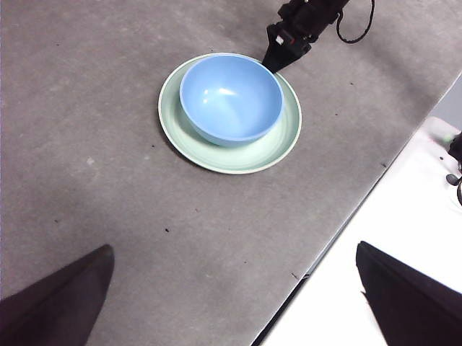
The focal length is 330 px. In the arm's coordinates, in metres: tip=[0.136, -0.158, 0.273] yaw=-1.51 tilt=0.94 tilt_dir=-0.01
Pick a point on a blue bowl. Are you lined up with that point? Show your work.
Blue bowl: pixel (231, 96)
Going straight down, the gripper lands at: (214, 339)
Gap right in the image: about 0.014 m
Gap up in the image: about 0.330 m
Image right, in the arm's axes = (cos(yaw), sin(yaw)) = (cos(-1.51), sin(-1.51)) = (0.061, -0.998)
Image up, in the arm's axes = (-sin(yaw), cos(yaw)) = (0.998, 0.061)
Move = gap right * image right + gap up * image up = 0.014 * (0.061, -0.998) + 0.330 * (0.998, 0.061) = (0.330, 0.006) m
Target = tip + move = (0.136, -0.158) + (0.330, 0.006) = (0.466, -0.152) m
Length of the move = sqrt(0.330^2 + 0.006^2) = 0.330 m
Lined up (within 0.02 m)? 0.330 >= 0.02, so no
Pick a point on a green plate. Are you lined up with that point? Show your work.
Green plate: pixel (232, 157)
Going straight down, the gripper lands at: (214, 339)
Gap right in the image: about 0.016 m
Gap up in the image: about 0.218 m
Image right, in the arm's axes = (cos(yaw), sin(yaw)) = (cos(-1.51), sin(-1.51)) = (0.061, -0.998)
Image up, in the arm's axes = (-sin(yaw), cos(yaw)) = (0.998, 0.061)
Move = gap right * image right + gap up * image up = 0.016 * (0.061, -0.998) + 0.218 * (0.998, 0.061) = (0.219, -0.003) m
Target = tip + move = (0.136, -0.158) + (0.219, -0.003) = (0.355, -0.161) m
Length of the move = sqrt(0.219^2 + (-0.003)^2) = 0.219 m
Lined up (within 0.02 m)? 0.219 >= 0.02, so no
